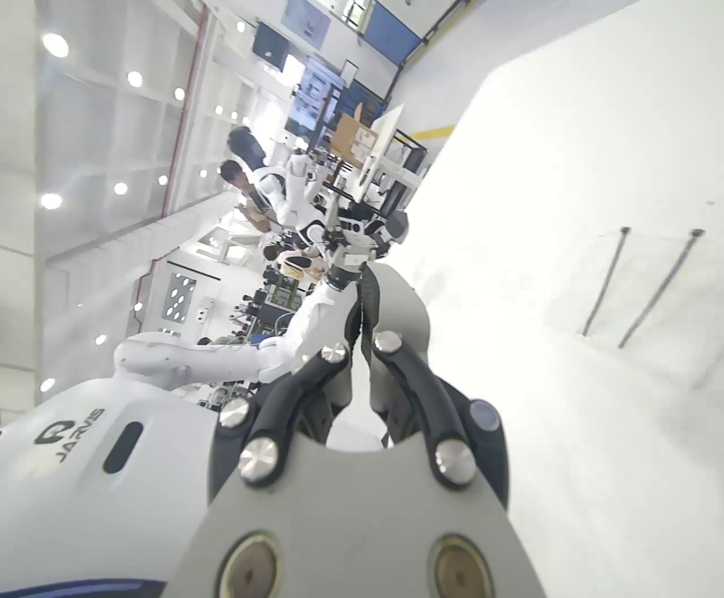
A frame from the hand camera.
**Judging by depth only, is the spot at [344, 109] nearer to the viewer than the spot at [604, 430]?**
Nope

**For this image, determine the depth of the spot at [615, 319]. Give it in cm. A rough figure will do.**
The depth is 22 cm.

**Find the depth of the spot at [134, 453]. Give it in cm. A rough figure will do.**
Around 34 cm.

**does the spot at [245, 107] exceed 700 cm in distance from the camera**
Nope

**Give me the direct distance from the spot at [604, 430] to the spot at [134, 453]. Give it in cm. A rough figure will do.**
~54 cm

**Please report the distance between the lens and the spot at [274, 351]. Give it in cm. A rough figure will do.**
Approximately 70 cm.

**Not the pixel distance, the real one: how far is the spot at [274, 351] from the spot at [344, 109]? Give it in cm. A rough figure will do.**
355 cm or so.

